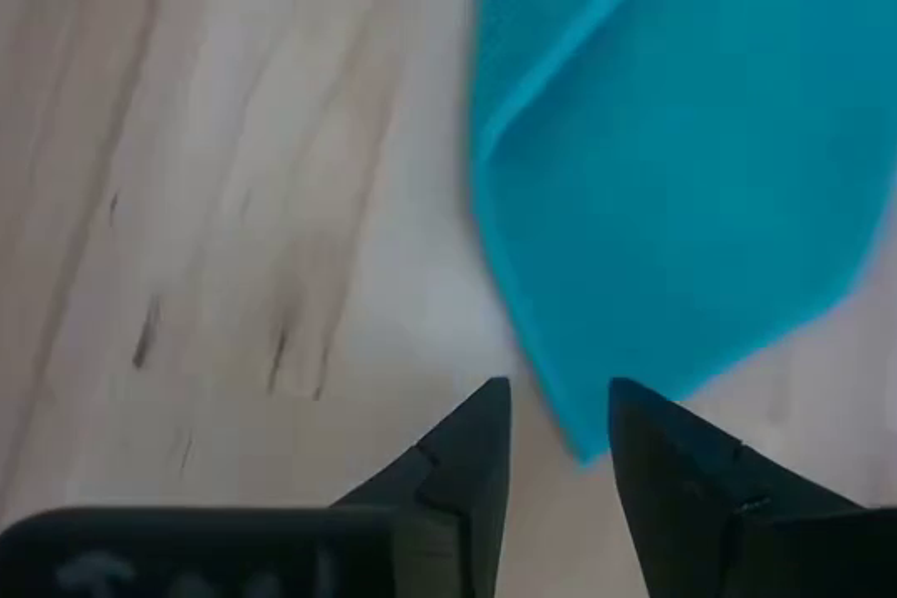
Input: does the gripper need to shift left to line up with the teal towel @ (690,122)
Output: No.
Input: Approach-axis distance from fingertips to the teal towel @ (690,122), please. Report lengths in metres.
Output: Something like 0.070 metres.
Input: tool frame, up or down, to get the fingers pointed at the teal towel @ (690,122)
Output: Move up.
